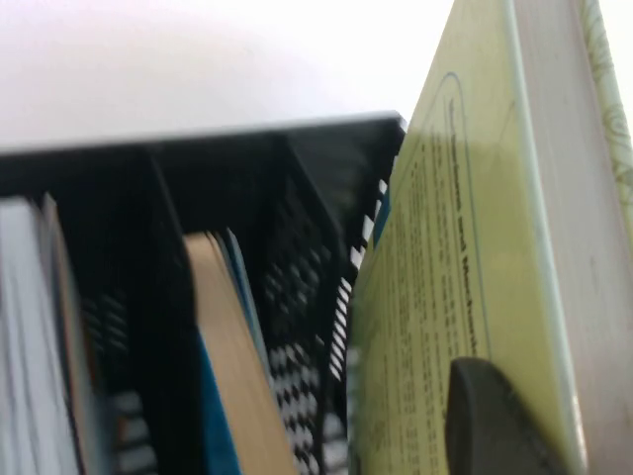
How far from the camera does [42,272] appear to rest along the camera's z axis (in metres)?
0.26

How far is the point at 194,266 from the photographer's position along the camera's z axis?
313mm

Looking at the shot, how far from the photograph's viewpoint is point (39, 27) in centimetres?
50.6

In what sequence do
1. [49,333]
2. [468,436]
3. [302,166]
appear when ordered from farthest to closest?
[302,166]
[49,333]
[468,436]

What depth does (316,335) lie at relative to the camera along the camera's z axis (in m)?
0.37

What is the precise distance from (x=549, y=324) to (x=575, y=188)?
0.02 meters

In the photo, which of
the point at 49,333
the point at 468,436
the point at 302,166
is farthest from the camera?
the point at 302,166

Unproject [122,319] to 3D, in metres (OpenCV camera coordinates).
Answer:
(-0.134, 0.052, 0.422)

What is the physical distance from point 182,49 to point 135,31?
0.04 meters

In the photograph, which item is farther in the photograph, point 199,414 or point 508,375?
point 199,414

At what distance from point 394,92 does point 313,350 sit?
11.46 inches

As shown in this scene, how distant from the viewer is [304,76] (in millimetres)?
546

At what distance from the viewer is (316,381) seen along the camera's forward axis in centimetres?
37.7

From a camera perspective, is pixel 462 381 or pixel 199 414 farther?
pixel 199 414

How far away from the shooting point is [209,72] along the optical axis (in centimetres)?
52.4

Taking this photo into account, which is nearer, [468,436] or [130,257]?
[468,436]

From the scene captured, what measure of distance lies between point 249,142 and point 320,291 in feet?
0.32

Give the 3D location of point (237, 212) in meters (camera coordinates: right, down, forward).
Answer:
(-0.046, -0.021, 0.371)

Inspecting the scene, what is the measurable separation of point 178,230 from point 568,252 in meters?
0.22

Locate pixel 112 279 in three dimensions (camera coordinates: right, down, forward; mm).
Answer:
(-127, 22, 381)

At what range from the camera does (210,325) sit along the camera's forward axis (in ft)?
0.97

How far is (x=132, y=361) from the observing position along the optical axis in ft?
1.42

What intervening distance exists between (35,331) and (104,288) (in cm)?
14.3
